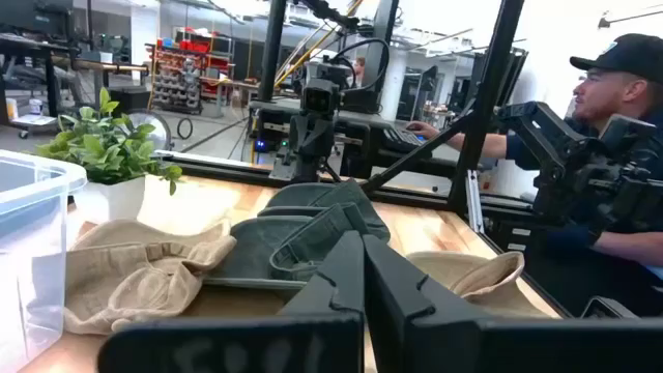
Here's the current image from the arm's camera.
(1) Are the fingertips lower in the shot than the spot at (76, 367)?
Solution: no
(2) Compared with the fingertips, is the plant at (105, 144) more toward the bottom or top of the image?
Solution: top
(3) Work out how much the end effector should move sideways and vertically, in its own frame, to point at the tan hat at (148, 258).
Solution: left 21.5 centimetres, then down 13.9 centimetres
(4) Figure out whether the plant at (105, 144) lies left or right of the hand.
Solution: left
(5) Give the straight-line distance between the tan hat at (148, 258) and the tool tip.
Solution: 33.9 centimetres
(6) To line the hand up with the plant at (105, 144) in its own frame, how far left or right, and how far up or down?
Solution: left 30.4 centimetres, then down 3.3 centimetres
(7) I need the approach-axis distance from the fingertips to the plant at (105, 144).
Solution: 32.2 centimetres
